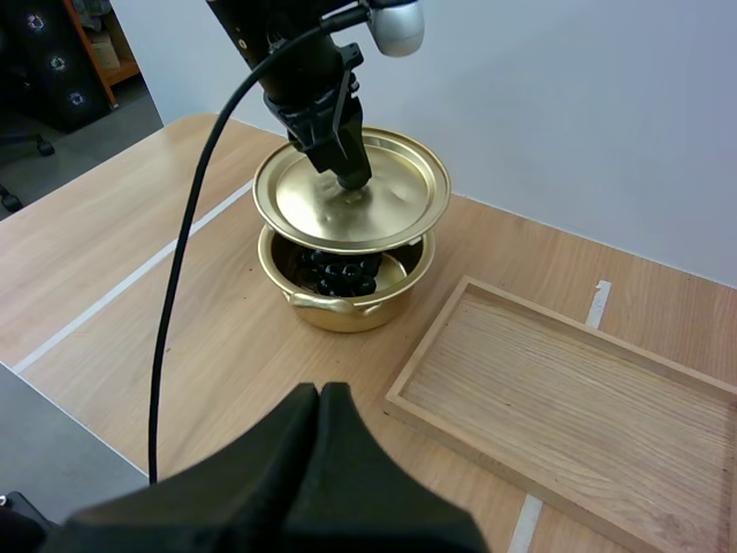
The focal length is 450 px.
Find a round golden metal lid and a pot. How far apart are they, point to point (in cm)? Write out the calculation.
Round golden metal lid: pixel (303, 202), depth ≈ 38.4 cm
Pot: pixel (272, 252), depth ≈ 41.8 cm
Difference across the image ≈ 5.4 cm
Depth difference = 41.8 - 38.4 = 3.4 cm
Total distance = √(difference across the image² + depth difference²) = √(5.4² + 3.4²) = 6.4 cm
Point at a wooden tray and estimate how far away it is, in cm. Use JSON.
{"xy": [617, 434], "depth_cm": 35.6}
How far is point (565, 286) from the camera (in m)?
0.474
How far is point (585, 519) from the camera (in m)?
0.315
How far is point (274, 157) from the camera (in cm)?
40.8
